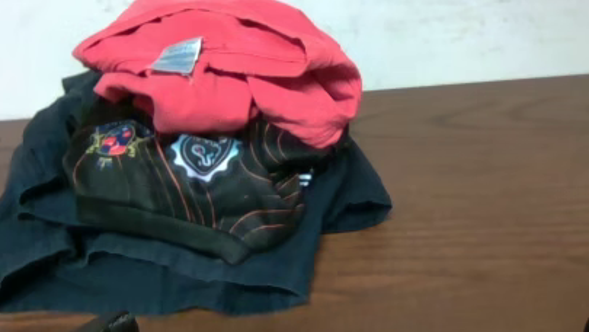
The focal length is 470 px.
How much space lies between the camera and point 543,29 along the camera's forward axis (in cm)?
56.6

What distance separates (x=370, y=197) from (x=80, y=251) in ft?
0.686

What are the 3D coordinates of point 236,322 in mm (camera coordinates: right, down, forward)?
(-37, 102, 317)

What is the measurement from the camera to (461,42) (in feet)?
1.889

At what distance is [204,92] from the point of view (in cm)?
34.6

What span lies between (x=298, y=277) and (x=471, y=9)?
416 millimetres

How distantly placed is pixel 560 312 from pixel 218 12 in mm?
327

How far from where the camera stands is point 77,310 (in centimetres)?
34.2

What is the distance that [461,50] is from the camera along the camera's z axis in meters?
0.580

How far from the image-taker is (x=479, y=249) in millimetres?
342

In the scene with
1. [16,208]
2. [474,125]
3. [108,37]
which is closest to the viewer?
[16,208]

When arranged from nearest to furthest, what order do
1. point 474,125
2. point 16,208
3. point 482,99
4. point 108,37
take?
point 16,208, point 108,37, point 474,125, point 482,99

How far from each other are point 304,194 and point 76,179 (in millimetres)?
156

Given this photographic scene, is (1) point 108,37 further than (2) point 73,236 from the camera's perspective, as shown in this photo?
Yes

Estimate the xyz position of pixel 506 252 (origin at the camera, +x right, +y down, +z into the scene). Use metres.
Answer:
(0.159, 0.065, 0.336)

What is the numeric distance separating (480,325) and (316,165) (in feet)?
0.567

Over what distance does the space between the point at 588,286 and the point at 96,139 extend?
0.358 metres

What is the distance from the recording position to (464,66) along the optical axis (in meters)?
0.592

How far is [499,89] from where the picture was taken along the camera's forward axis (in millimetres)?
577

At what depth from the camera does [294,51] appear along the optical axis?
346mm

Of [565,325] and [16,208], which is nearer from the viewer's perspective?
[565,325]

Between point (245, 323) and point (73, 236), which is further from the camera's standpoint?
point (73, 236)

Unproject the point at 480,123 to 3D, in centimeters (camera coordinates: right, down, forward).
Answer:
(20.9, -4.8, 50.7)
